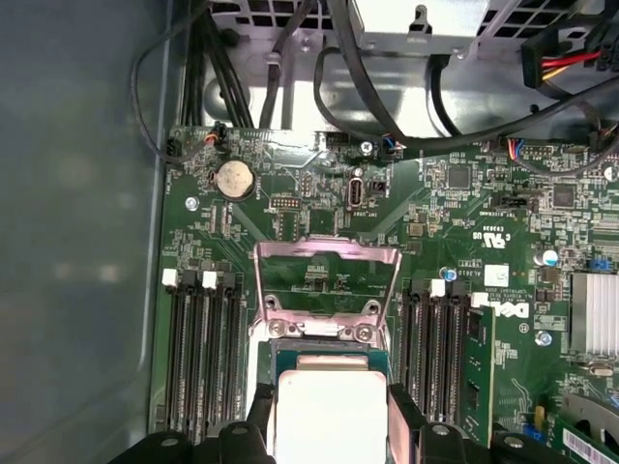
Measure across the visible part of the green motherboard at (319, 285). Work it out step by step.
Actual size ≈ 21.9 cm
Endpoints: (161, 285), (572, 287)
Size in the image = sqrt((572 - 161)^2 + (287 - 285)^2) = 411 px
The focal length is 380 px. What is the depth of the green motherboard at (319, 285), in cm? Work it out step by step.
Depth = focal length * actual size / size in the image = 380 * 21.9 / 411 = 20.2 cm
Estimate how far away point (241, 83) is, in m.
0.233
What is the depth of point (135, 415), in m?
0.197
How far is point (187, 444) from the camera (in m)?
0.097
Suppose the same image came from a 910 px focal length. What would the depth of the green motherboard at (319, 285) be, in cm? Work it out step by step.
Depth = focal length * actual size / size in the image = 910 * 21.9 / 411 = 48.5 cm
